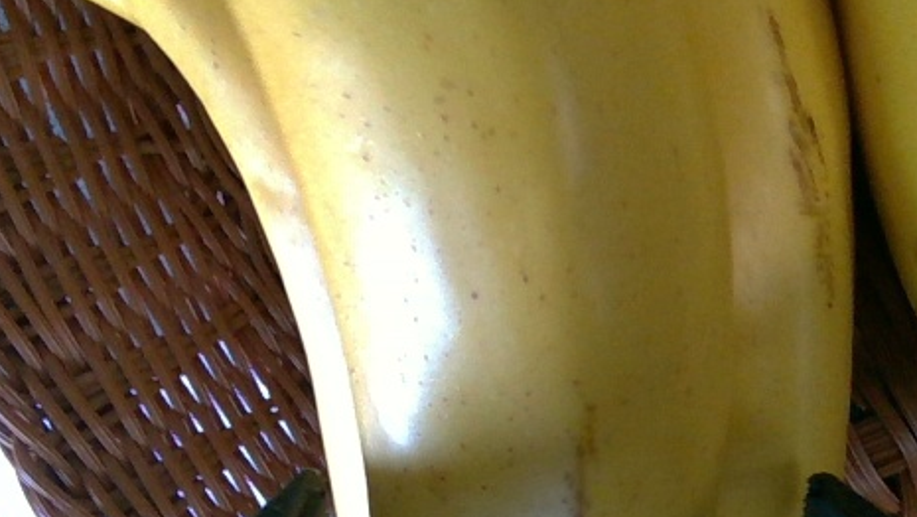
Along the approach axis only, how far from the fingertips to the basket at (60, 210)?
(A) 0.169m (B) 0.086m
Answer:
(B)
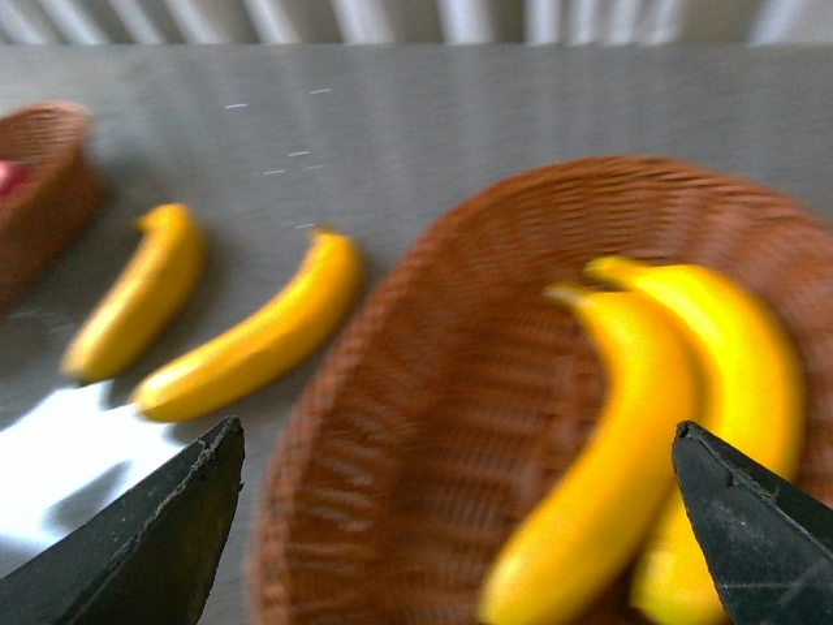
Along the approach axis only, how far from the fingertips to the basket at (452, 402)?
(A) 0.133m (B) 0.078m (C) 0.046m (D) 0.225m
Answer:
(A)
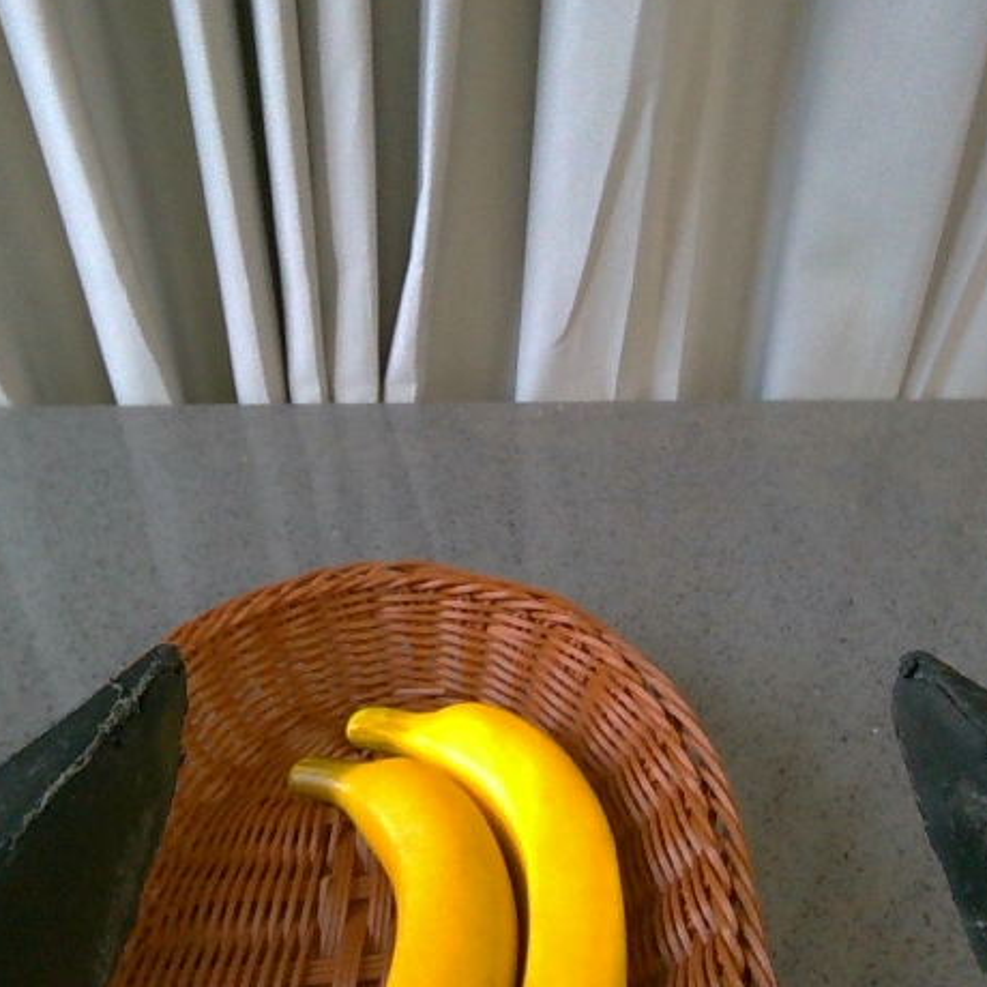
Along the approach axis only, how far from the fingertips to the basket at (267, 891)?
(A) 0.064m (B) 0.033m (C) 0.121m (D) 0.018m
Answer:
(C)
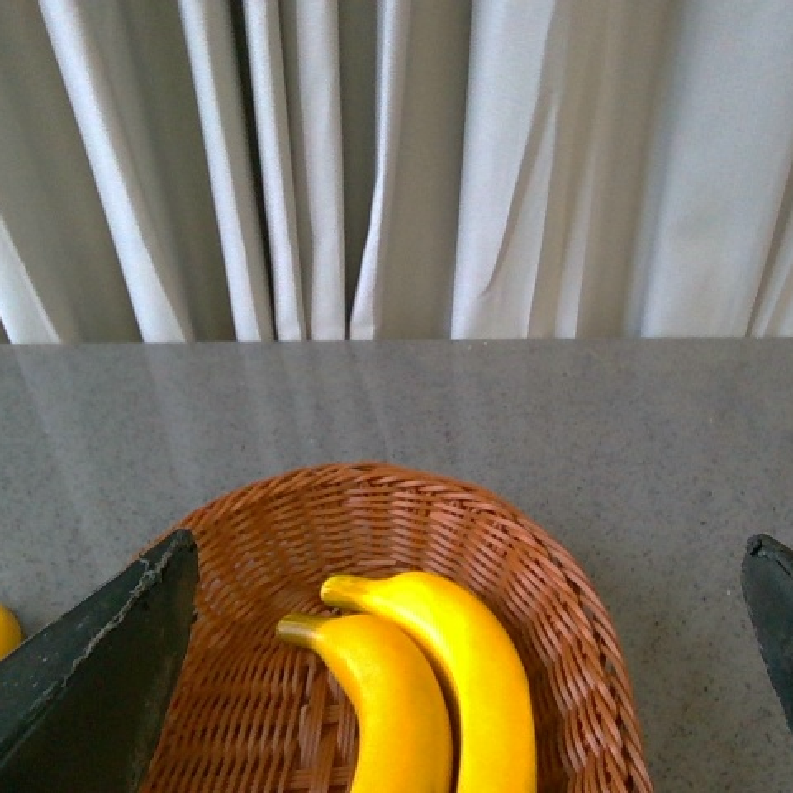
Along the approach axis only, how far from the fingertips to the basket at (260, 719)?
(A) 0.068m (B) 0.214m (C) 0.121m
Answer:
(C)
